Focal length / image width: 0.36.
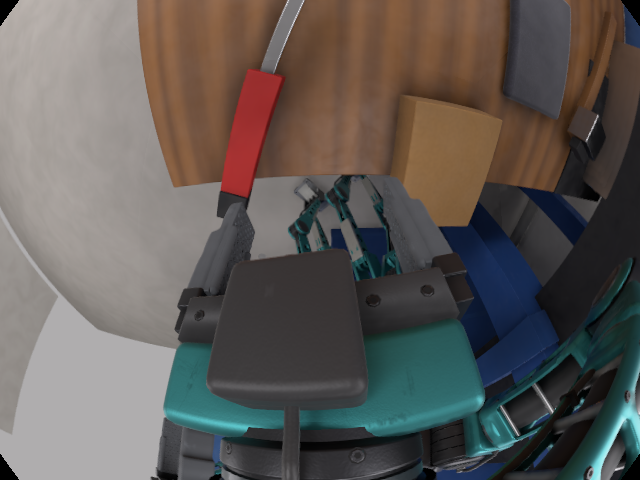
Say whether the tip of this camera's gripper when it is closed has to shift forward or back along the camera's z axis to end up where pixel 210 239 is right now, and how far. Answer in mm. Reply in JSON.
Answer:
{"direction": "back", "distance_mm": 33}

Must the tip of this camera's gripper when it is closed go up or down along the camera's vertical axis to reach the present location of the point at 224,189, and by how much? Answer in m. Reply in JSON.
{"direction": "up", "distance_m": 0.038}

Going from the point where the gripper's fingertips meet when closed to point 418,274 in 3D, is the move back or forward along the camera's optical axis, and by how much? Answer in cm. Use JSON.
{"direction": "back", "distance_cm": 8.5}

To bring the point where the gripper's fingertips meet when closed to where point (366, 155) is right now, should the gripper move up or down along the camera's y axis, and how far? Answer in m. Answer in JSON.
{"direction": "up", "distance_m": 0.083}

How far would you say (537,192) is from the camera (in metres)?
1.037

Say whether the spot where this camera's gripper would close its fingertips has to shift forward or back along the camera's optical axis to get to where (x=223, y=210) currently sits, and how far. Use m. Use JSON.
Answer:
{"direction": "forward", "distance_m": 0.118}

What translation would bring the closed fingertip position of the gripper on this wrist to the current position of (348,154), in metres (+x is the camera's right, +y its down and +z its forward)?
(0.039, -0.083, 0.117)

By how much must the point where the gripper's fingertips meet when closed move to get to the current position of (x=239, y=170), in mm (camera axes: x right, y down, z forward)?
(-87, -55, 88)

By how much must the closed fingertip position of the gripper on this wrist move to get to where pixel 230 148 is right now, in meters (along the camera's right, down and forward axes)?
(-0.093, -0.076, 0.069)

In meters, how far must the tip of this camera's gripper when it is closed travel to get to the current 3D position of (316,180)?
1.132

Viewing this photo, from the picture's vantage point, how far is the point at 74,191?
1.100 metres

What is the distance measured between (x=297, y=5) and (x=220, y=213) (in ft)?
0.838

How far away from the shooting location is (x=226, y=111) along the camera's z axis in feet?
0.747

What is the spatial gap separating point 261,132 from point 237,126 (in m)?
0.027

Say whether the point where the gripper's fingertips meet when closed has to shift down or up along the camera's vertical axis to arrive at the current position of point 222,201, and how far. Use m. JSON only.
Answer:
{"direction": "up", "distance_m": 0.024}

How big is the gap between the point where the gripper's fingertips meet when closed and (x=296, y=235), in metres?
0.704

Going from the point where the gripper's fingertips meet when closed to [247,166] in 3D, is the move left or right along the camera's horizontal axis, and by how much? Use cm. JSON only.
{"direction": "left", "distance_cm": 7.7}

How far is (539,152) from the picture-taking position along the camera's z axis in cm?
24.9

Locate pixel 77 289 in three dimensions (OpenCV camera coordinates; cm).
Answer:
(-365.2, 74.5, 205.2)

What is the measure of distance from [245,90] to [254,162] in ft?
0.265
